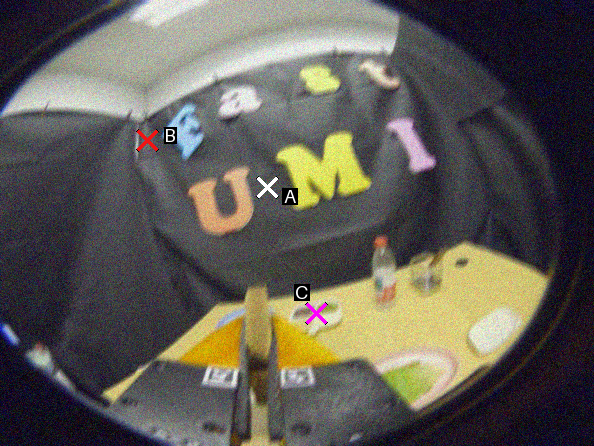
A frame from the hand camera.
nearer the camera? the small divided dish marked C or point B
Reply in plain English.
Going with the small divided dish marked C.
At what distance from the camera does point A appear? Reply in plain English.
I'd estimate 84 cm.
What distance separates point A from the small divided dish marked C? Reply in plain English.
It's about 60 cm.
